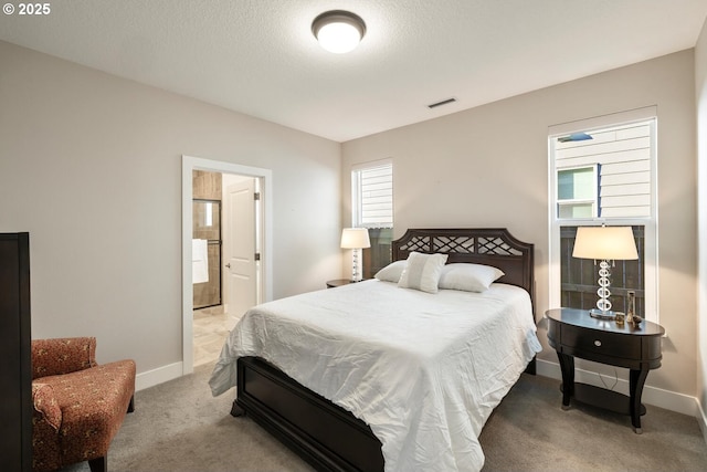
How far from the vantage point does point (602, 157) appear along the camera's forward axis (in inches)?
106

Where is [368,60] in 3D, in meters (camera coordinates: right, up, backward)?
(0.12, 1.36, -2.42)

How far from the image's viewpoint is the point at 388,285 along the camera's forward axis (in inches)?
124

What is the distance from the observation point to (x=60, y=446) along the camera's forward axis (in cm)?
159

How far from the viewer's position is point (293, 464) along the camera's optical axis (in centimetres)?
184

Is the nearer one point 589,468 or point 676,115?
point 589,468

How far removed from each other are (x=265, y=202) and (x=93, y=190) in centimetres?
163

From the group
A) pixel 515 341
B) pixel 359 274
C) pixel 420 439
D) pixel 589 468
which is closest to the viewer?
pixel 420 439

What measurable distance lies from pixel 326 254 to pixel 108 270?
8.28 feet

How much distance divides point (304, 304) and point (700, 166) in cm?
291

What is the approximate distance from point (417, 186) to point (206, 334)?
343 centimetres

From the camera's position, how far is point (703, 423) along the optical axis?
2068 millimetres

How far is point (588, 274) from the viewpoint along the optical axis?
2766 millimetres

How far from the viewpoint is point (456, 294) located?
8.86 ft

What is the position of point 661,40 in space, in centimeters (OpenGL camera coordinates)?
(216, 137, -220)

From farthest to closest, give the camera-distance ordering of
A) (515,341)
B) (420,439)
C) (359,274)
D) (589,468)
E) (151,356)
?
(359,274) → (151,356) → (515,341) → (589,468) → (420,439)

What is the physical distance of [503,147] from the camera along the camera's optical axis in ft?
10.4

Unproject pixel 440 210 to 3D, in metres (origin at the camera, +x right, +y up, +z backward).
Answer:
(1.02, 0.30, -3.67)

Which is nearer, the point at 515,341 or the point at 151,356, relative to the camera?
the point at 515,341

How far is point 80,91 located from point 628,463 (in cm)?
453

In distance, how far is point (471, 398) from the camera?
156 centimetres

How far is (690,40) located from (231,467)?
413 centimetres

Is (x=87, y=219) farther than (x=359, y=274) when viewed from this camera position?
No
